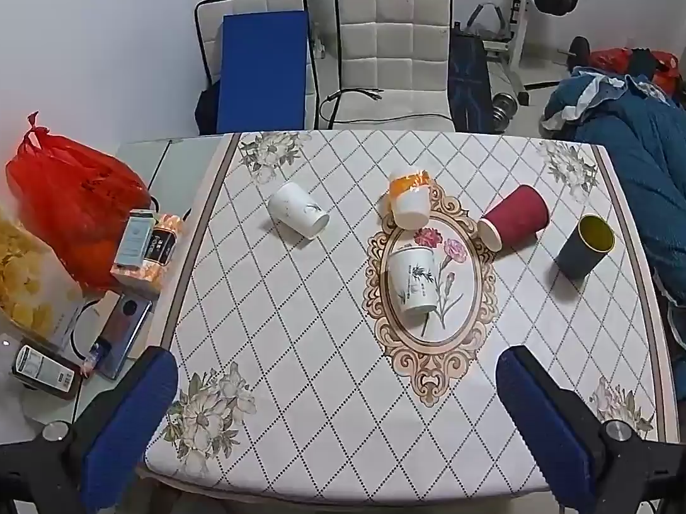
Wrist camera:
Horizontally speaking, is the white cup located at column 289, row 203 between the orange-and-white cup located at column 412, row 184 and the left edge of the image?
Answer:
yes
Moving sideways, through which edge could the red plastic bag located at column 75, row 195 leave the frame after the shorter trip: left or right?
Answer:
left
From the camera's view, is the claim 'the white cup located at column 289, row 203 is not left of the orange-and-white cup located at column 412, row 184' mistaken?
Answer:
yes
